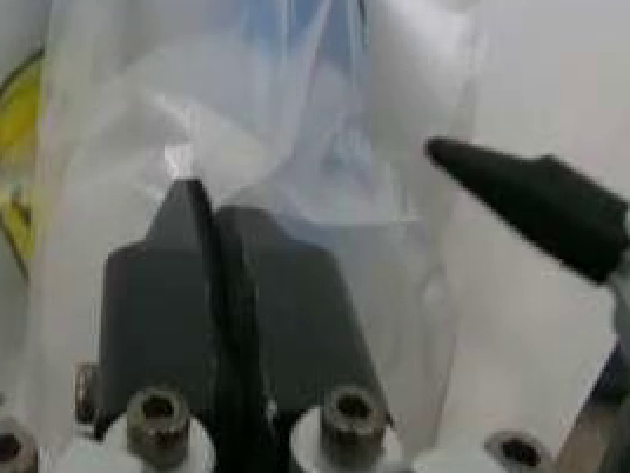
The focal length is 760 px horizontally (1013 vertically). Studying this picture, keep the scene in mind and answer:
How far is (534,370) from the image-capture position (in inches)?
26.09

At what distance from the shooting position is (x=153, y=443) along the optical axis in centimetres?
8.5

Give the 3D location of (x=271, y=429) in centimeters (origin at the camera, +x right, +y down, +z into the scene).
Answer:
(-0.5, 1.7, 9.2)

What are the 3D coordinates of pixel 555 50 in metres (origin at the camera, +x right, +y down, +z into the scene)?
(0.139, -0.083, 0.494)

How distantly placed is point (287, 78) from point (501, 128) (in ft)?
1.18

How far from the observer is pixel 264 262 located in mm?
113

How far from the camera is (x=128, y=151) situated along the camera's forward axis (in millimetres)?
154

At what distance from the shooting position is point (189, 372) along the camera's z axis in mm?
96

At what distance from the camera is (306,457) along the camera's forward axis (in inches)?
3.49

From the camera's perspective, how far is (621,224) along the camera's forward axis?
0.28 metres

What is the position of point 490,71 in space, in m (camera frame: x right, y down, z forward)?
(0.097, -0.071, 0.470)

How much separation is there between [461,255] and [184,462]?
18.27 inches

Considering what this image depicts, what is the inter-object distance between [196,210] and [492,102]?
0.38m

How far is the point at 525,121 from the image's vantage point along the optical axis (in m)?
0.51

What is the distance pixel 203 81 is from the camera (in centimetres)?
15.6

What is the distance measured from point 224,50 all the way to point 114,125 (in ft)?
0.09
